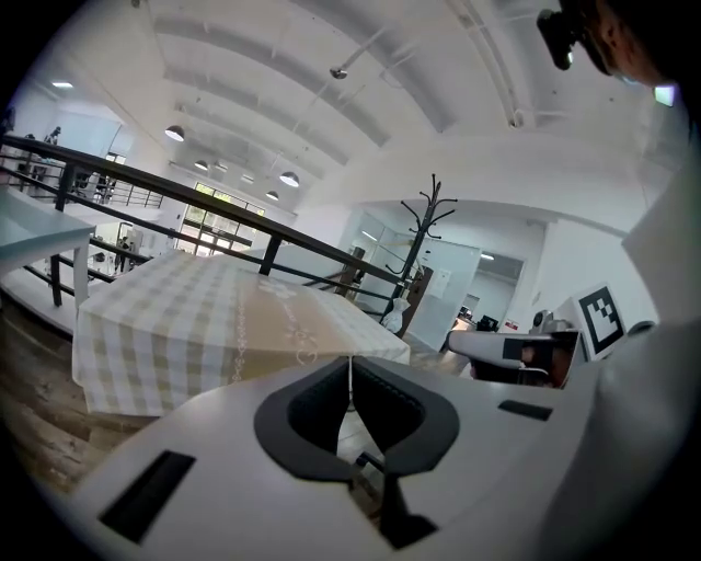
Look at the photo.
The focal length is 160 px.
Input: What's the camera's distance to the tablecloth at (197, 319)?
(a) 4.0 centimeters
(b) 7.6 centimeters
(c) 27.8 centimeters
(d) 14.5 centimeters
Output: (c)
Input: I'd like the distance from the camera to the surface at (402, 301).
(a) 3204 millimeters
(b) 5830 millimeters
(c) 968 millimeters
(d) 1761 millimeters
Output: (c)
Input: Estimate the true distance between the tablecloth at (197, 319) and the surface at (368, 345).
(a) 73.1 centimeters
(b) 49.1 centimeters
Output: (b)
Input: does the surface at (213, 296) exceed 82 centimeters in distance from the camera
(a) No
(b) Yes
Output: (a)
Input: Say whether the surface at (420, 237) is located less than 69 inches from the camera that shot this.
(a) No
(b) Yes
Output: (b)
